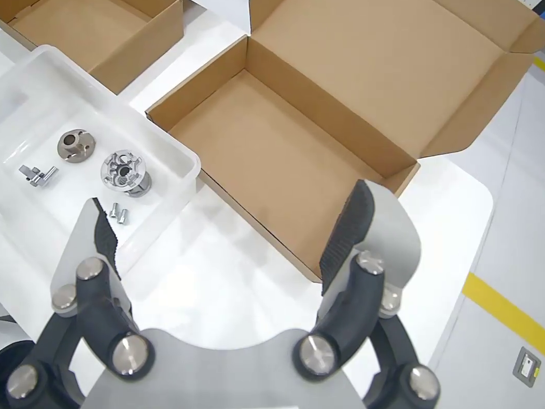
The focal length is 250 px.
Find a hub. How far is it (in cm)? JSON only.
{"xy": [76, 144], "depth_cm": 37.2}
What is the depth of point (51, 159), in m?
0.380
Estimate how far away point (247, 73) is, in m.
0.452
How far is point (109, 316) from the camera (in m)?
0.067
